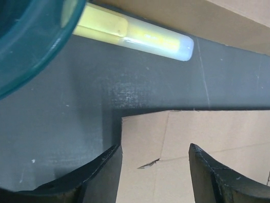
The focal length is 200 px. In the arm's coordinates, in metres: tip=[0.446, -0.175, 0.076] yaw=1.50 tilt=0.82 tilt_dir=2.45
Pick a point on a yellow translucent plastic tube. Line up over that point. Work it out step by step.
Yellow translucent plastic tube: at (133, 39)
Going straight down, the gripper lands at: (126, 133)
Offset right in the image ≈ 0.002 m
Offset up in the image ≈ 0.082 m
Image right, in the arm's axes = (cos(yaw), sin(yaw)) = (cos(1.50), sin(1.50)) = (0.071, 0.997)
Image up, in the arm's axes = (-sin(yaw), cos(yaw)) = (-0.997, 0.071)
Move = offset right × image right + offset up × image up = 0.002 × (0.071, 0.997) + 0.082 × (-0.997, 0.071) = (-0.082, 0.008) m
Goal = tip + move = (0.446, -0.175) + (-0.082, 0.008) = (0.364, -0.167) m
Distance to move = √((-0.082)² + 0.008²) = 0.082 m
Already lined up (within 0.02 m)? 0.082 ≥ 0.02, so no
